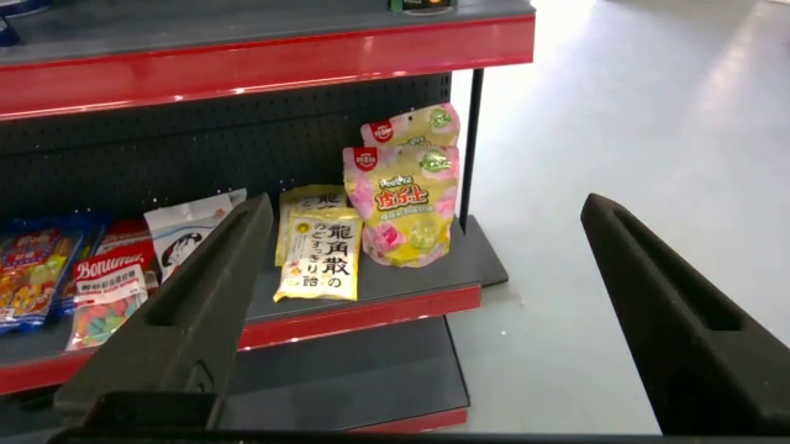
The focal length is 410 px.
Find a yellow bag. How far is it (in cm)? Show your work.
Location: (325, 230)
Edges: (285, 253), (358, 258)
Size in the image = sqrt((358 - 285)^2 + (258 - 253)^2) = 73 px
Actual size: about 12.2 cm
Distance from the camera = focal length * actual size / size in the image = 410 * 12.2 / 73 = 68.5 cm
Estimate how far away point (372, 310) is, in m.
0.649
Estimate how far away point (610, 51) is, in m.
2.242
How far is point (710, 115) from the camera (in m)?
1.925
